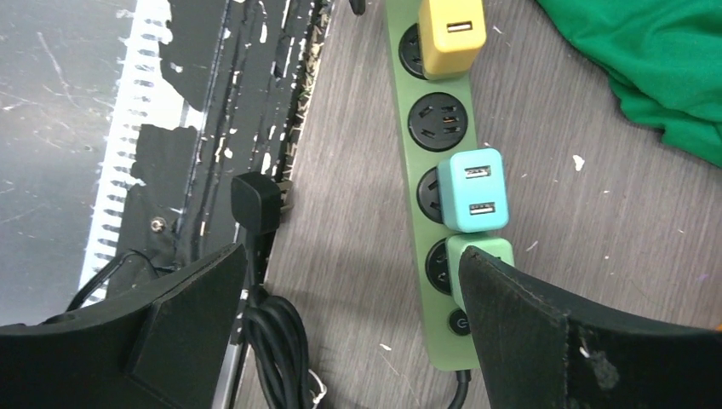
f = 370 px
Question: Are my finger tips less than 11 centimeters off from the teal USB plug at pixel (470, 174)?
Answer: Yes

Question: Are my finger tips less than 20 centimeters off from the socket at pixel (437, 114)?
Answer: Yes

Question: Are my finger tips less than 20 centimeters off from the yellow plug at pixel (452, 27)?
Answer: Yes

